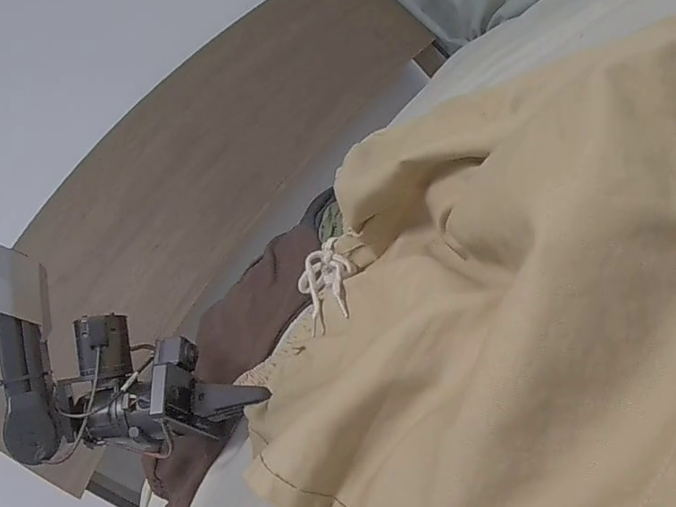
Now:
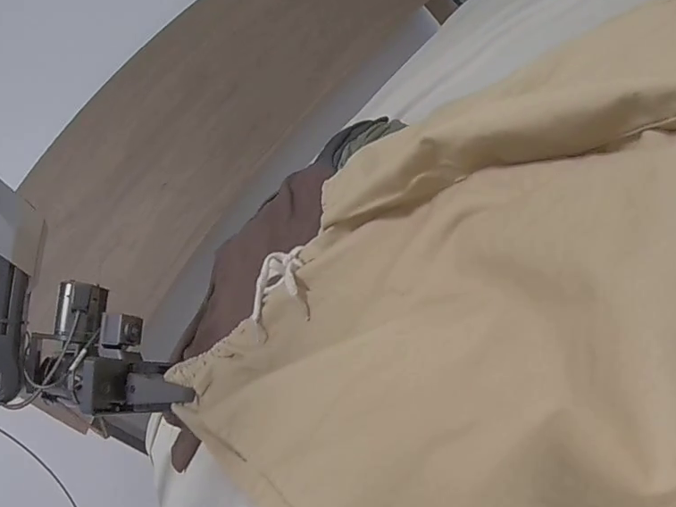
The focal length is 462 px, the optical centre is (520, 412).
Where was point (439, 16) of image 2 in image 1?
[429, 69]
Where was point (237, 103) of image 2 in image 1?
[228, 163]
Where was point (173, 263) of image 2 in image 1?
[166, 326]
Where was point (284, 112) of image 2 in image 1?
[275, 171]
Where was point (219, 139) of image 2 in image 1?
[210, 200]
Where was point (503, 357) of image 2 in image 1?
[451, 476]
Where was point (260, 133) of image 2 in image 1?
[251, 193]
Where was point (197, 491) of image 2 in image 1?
out of view
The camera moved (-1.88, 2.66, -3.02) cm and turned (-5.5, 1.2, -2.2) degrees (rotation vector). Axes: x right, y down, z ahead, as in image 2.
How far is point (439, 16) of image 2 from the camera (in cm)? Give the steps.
Match in image 1: (429, 69)
Lens distortion: too large to triangulate
Estimated depth: about 109.3 cm
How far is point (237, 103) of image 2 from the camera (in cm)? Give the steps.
Match in image 1: (228, 163)
Lens distortion: too large to triangulate
Estimated depth: about 80.7 cm
